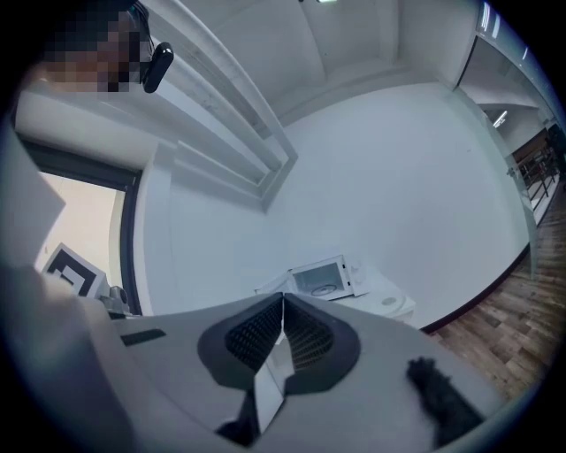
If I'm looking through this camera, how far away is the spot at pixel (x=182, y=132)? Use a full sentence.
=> The z-distance from the camera to the spot at pixel (x=182, y=132) is 0.640 metres.
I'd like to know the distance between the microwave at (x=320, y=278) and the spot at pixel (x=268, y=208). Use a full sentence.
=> distance from the microwave at (x=320, y=278) to the spot at pixel (x=268, y=208) is roughly 0.791 metres
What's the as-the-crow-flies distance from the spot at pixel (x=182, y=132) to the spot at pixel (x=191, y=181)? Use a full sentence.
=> The vector from the spot at pixel (x=182, y=132) to the spot at pixel (x=191, y=181) has a length of 0.382 metres.
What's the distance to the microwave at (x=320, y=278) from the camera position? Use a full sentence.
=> The z-distance from the camera to the microwave at (x=320, y=278) is 0.922 metres.
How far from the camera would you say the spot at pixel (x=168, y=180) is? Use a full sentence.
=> The spot at pixel (x=168, y=180) has a depth from the camera of 0.464 metres.
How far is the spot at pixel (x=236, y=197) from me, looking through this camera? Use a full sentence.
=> The z-distance from the camera to the spot at pixel (x=236, y=197) is 1.002 metres.
